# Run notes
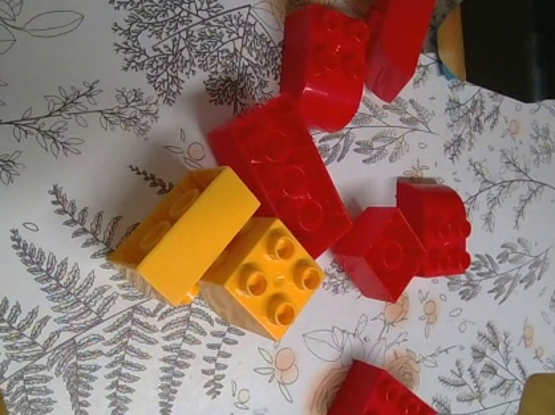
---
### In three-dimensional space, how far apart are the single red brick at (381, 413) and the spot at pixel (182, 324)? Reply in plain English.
104 mm or so.

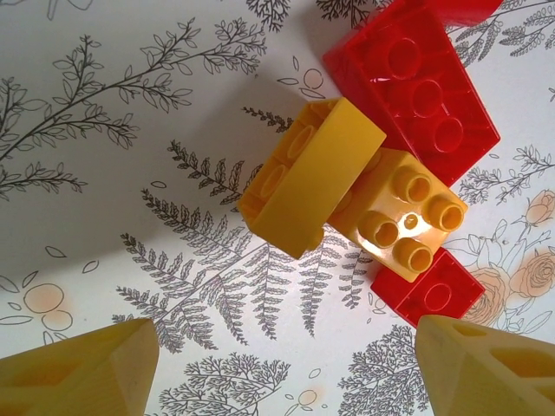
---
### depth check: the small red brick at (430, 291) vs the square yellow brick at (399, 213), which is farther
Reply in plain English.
The small red brick is farther.

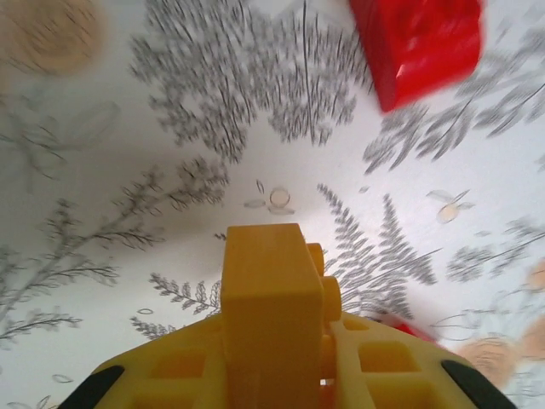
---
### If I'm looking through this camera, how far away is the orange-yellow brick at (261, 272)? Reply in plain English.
67 mm from the camera.

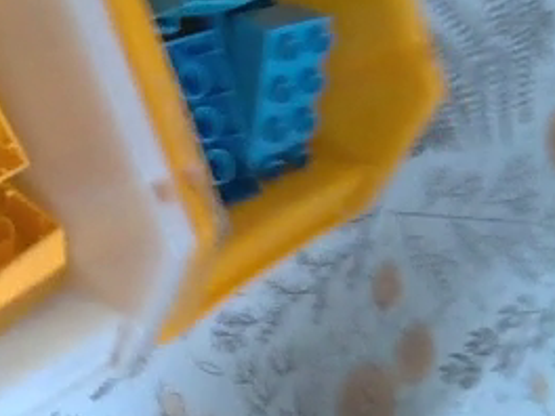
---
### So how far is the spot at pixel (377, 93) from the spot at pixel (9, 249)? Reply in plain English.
Somewhere around 145 mm.

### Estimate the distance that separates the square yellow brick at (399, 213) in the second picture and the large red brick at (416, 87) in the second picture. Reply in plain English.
About 44 mm.

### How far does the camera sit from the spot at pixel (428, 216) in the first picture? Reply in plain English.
I'd say 256 mm.

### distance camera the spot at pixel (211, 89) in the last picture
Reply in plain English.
302 mm from the camera.

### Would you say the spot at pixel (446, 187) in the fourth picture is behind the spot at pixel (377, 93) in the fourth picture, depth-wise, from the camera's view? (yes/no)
Yes.

